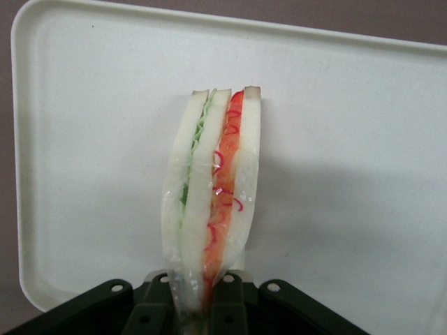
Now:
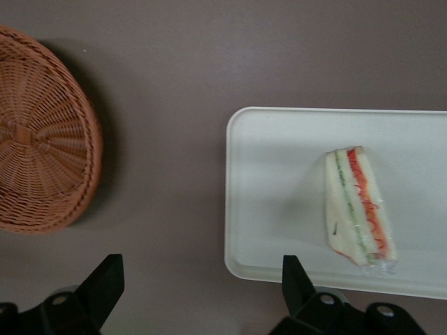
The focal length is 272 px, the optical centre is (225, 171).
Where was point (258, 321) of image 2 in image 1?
out of view
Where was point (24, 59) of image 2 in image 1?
out of view
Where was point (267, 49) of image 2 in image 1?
out of view
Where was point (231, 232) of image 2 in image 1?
[37, 230]
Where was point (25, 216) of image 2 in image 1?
out of view
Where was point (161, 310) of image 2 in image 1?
out of view
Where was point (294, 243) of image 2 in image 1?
[140, 259]
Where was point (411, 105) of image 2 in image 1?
[334, 25]
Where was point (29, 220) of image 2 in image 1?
out of view
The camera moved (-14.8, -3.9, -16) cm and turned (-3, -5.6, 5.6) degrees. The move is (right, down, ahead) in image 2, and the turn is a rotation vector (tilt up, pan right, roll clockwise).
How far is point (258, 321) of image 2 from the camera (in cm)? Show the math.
Match in image 1: out of view, so can't triangulate
Estimated depth: about 45.7 cm
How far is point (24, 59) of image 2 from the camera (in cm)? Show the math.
Match in image 1: out of view, so can't triangulate
Estimated depth: about 38.2 cm
